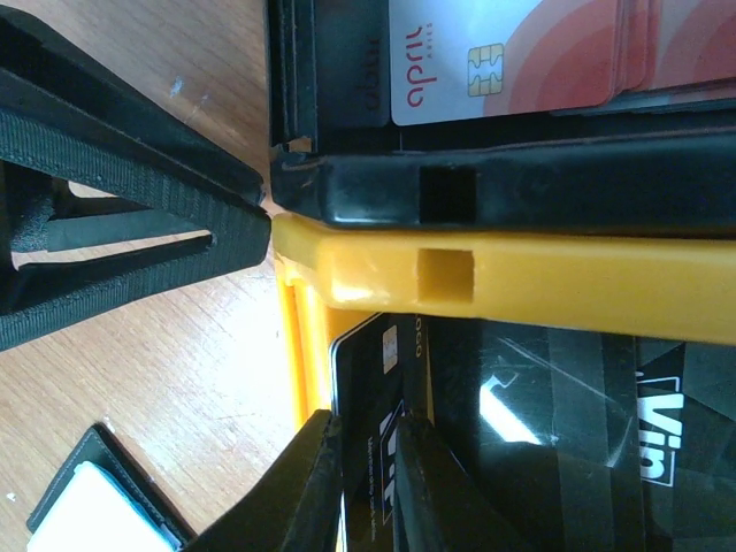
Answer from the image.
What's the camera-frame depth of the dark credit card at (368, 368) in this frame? It's about 92 millimeters away.
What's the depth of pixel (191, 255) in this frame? It's about 113 millimeters away.
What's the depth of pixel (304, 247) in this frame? It's about 67 millimeters away.
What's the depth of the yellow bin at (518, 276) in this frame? It's about 51 millimeters away.
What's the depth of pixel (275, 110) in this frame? It's about 97 millimeters away.
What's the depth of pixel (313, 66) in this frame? It's about 92 millimeters away.
